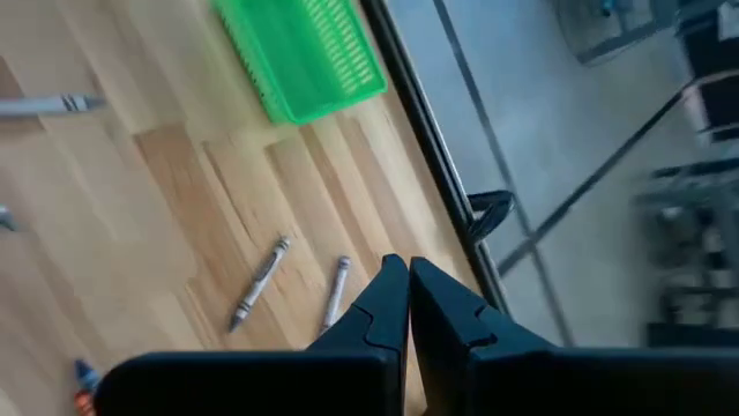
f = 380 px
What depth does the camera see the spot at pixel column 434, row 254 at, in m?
0.451 meters
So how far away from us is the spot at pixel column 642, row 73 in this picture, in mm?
3342 millimeters
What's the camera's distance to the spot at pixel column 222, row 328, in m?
0.304 meters
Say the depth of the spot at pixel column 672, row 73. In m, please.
3.841 meters
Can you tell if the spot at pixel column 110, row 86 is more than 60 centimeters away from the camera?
No
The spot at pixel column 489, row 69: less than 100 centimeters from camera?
No
